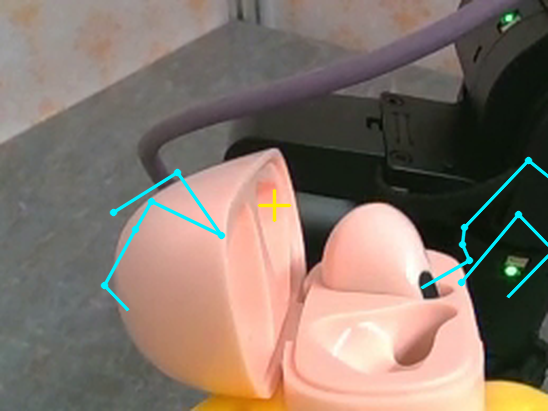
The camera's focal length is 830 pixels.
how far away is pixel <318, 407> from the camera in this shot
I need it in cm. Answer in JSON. {"value_cm": 7.8}
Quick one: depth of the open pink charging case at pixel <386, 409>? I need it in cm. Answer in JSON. {"value_cm": 7.5}
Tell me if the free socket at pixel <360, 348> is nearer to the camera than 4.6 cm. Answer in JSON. {"value": false}
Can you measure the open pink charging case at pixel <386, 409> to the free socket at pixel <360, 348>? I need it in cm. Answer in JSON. {"value_cm": 1.1}
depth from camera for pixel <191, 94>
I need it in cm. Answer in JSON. {"value_cm": 78.4}
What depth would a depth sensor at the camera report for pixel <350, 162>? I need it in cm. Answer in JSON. {"value_cm": 26.0}
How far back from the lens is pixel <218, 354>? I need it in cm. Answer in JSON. {"value_cm": 8.0}
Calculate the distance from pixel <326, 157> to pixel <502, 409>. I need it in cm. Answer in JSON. {"value_cm": 18.3}
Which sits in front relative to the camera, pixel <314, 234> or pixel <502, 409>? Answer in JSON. {"value": "pixel <502, 409>"}
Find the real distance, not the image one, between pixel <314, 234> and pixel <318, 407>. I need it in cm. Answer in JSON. {"value_cm": 19.0}
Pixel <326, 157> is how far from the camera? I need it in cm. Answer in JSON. {"value_cm": 26.0}
